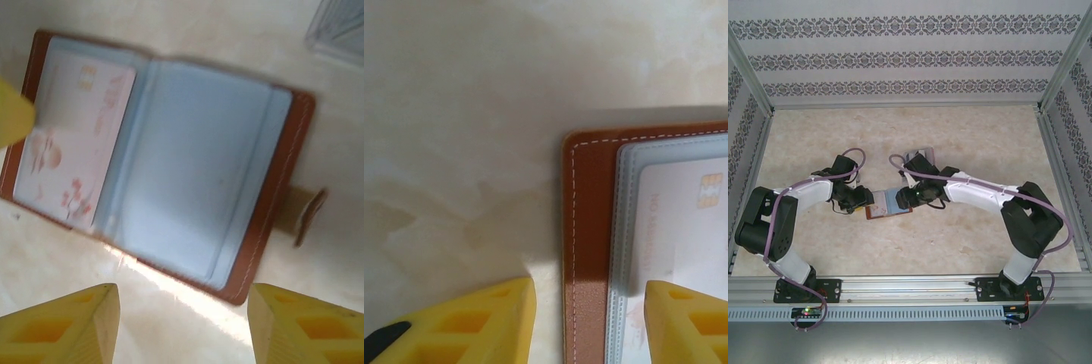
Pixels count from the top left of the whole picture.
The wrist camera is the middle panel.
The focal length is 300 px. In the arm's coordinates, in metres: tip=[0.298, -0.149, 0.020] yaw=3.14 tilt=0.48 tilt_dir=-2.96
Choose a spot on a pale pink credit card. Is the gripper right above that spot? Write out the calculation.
Pale pink credit card: pixel (691, 227)
Going straight down, the gripper lands at: (587, 290)
Offset right in the image ≈ 0.035 m
Offset up in the image ≈ 0.017 m
Image right, in the arm's axes = (cos(yaw), sin(yaw)) = (cos(3.14), sin(3.14)) = (-1.000, 0.002)
Image up, in the arm's axes = (-sin(yaw), cos(yaw)) = (-0.002, -1.000)
Move = offset right × image right + offset up × image up = 0.035 × (-1.000, 0.002) + 0.017 × (-0.002, -1.000) = (-0.035, -0.017) m
Target = tip + move = (0.298, -0.149) + (-0.035, -0.017) = (0.263, -0.166) m
Length of the move = √((-0.035)² + (-0.017)²) = 0.039 m
Lined up (within 0.02 m)? 0.039 ≥ 0.02, so no
